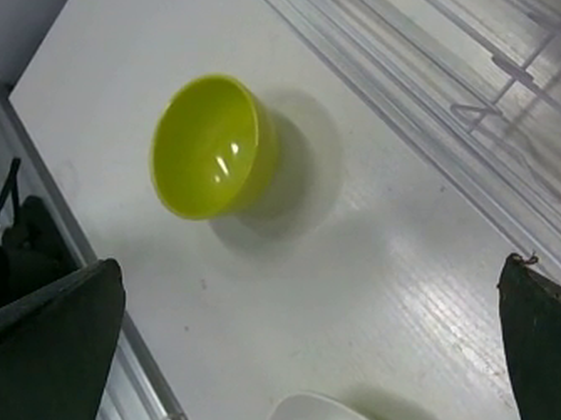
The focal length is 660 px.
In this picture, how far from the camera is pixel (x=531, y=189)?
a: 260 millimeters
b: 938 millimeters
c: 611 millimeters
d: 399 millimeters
d

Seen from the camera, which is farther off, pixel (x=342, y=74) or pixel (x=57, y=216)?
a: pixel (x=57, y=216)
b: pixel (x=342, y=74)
a

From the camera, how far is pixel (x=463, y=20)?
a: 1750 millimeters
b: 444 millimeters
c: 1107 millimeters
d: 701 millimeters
b

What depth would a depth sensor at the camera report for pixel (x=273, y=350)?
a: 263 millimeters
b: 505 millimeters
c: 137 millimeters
b

